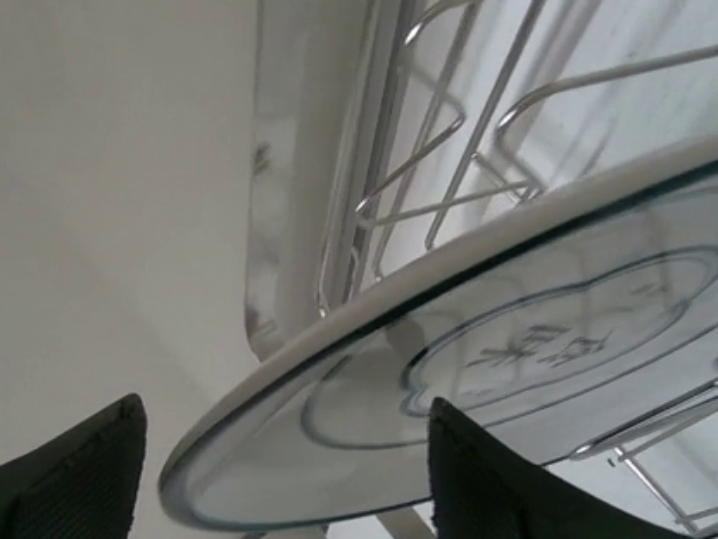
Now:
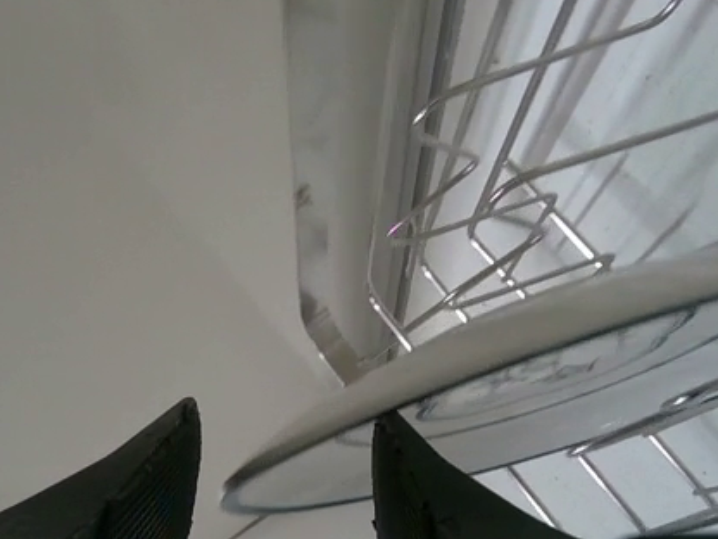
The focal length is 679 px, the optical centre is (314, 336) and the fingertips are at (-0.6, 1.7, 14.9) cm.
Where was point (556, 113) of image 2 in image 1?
[552, 56]
